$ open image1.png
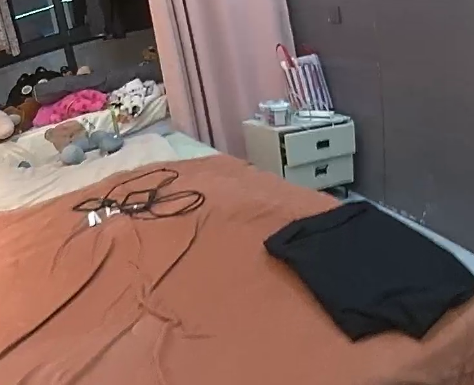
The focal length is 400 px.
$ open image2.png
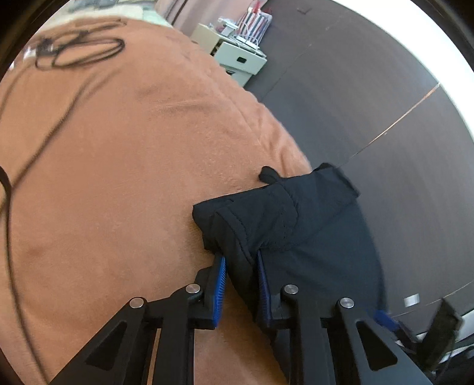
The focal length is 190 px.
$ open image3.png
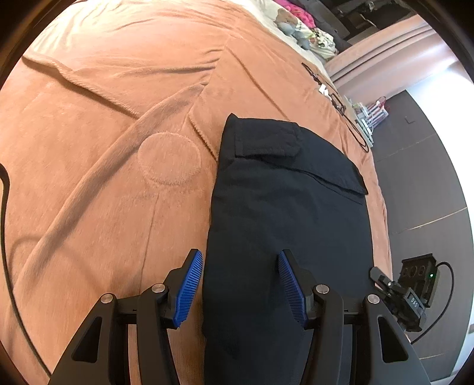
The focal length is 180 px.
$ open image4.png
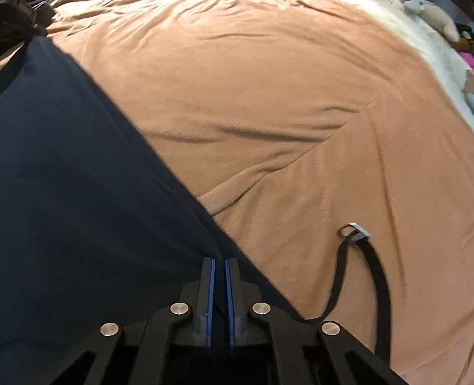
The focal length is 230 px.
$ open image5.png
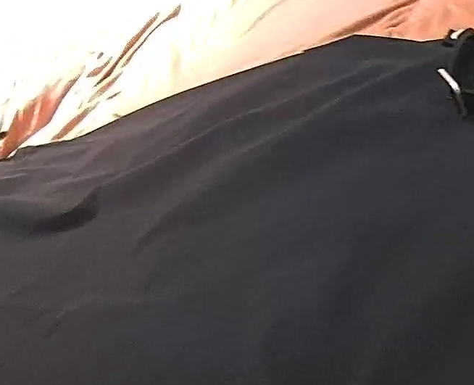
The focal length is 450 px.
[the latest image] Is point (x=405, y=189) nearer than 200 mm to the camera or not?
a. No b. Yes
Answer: b
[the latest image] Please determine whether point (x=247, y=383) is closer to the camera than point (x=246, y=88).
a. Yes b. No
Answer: a
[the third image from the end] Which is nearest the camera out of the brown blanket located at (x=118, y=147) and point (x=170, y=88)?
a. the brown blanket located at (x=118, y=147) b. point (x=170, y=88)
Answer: a
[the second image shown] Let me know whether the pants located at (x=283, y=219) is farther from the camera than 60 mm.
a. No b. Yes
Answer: b
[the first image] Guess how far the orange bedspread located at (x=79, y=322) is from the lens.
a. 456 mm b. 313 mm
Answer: a
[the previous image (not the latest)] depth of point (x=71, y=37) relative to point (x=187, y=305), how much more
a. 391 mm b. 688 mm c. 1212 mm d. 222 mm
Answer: d
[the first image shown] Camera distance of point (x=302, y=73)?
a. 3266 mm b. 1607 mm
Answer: b
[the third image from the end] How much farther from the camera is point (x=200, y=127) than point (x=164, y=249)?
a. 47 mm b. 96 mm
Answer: a
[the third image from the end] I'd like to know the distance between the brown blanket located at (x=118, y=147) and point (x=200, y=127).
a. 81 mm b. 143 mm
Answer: a
